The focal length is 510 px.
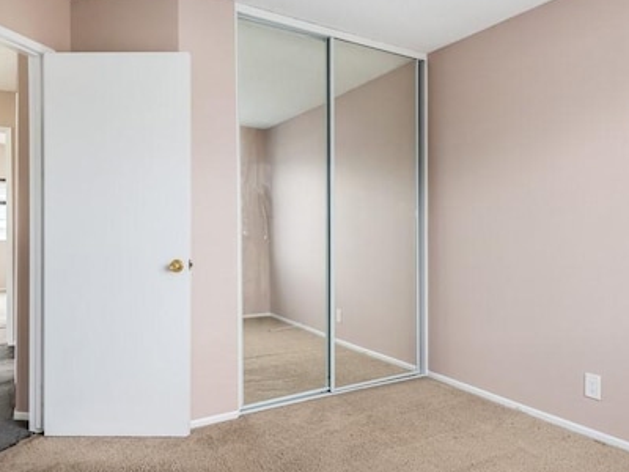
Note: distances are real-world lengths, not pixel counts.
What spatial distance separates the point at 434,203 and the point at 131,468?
2.58 meters

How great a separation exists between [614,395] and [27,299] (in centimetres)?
327

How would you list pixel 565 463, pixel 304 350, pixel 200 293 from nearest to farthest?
pixel 565 463
pixel 200 293
pixel 304 350

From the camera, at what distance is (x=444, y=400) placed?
10.9ft

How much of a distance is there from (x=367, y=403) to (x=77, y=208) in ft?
6.82

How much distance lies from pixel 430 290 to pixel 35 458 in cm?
266

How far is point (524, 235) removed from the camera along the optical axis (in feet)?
10.1

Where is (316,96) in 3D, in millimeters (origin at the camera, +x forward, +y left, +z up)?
(3478, -24, 955)

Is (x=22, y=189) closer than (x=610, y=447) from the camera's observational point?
No

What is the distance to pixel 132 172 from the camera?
2.78 meters

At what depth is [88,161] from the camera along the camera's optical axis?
2.78m

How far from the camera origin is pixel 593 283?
2.68 m

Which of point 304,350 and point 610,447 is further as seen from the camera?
point 304,350

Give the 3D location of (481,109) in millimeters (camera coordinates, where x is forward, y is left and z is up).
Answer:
(3336, -1130, 851)

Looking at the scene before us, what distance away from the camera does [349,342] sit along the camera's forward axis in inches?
146

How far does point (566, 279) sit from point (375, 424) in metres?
1.38

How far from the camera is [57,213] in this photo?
279cm

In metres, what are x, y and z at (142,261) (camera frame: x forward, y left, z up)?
(2.80, 0.92, -0.14)

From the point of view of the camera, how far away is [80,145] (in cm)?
278

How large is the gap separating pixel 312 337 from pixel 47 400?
159 centimetres

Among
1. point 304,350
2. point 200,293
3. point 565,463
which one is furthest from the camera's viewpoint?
point 304,350

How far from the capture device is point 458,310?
11.8 ft
